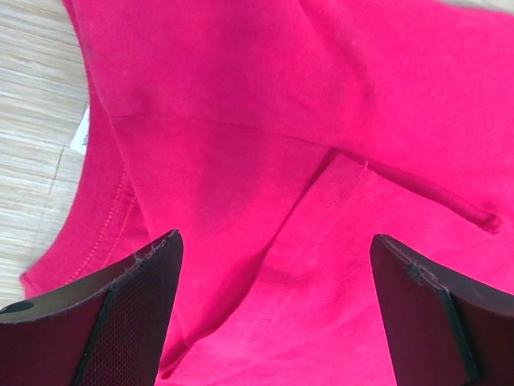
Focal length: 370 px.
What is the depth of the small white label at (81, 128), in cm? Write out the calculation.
Actual size ≈ 2.1 cm
Endpoints: (77, 151), (85, 109)
Size in the image = √((85 − 77)² + (151 − 109)²) = 43 px
Depth = focal length × actual size / size in the image = 370 × 2.1 / 43 = 18.1 cm
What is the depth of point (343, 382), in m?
0.238
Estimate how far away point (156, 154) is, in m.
0.175
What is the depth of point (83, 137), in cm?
17.4
